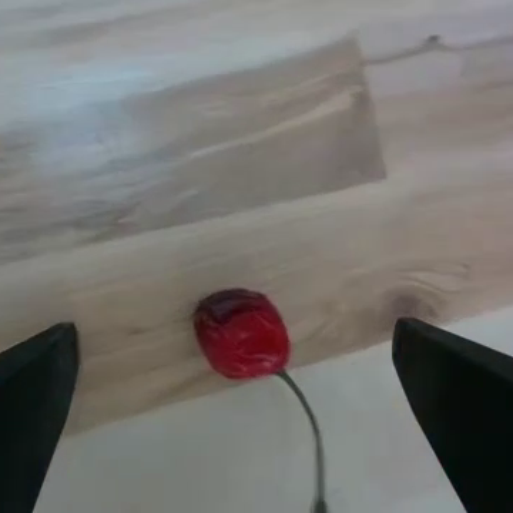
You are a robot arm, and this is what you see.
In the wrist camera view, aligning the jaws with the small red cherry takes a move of 0.001 m right and 0.004 m up.
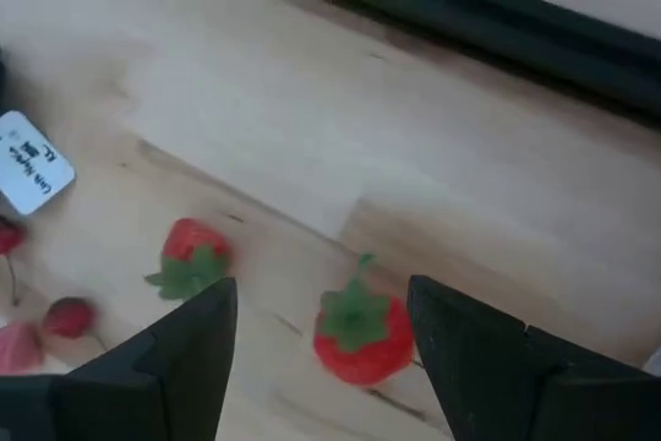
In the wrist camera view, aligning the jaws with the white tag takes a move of 0.152 m left and 0.012 m up.
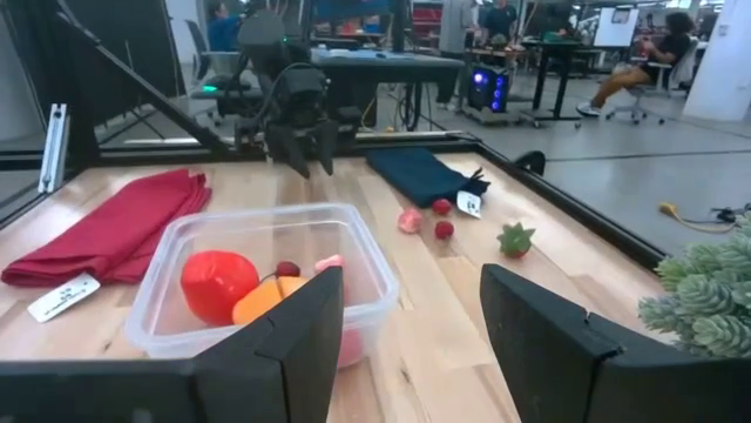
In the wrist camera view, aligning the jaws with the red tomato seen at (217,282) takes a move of 0.134 m left and 0.098 m down.
